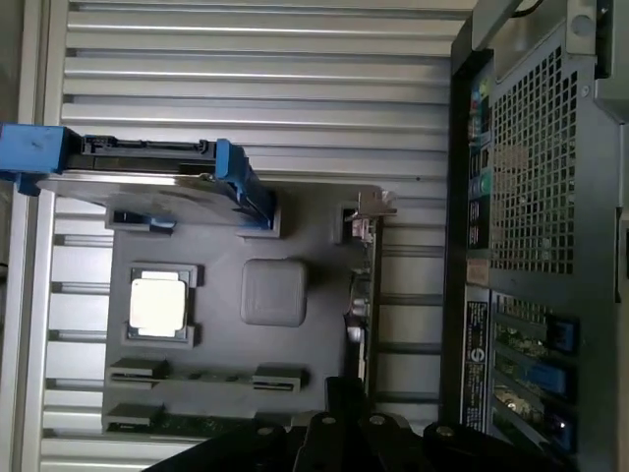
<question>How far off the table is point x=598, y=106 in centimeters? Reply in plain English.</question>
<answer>Measured up from the table, point x=598, y=106 is at 15.8cm.</answer>
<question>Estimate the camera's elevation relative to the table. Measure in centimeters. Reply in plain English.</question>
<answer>The camera is 31.6cm above the table.</answer>
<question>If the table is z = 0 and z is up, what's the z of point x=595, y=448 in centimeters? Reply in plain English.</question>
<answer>Measured up from the table, point x=595, y=448 is at 16.1cm.</answer>
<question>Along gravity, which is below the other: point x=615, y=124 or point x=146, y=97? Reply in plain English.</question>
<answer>The one that's lower is point x=146, y=97.</answer>
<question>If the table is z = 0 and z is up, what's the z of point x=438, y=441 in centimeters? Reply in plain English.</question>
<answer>Relative to the table, the height of point x=438, y=441 is 21.9cm.</answer>
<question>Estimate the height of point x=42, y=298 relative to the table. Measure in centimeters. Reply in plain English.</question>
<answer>Point x=42, y=298 is 0.0cm above the table.</answer>
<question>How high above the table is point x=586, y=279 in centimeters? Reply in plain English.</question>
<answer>Point x=586, y=279 is 15.2cm above the table.</answer>
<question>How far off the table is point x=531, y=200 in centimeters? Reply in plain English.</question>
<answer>Point x=531, y=200 is 10.8cm above the table.</answer>
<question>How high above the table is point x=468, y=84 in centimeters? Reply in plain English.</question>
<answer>Relative to the table, the height of point x=468, y=84 is 2.2cm.</answer>
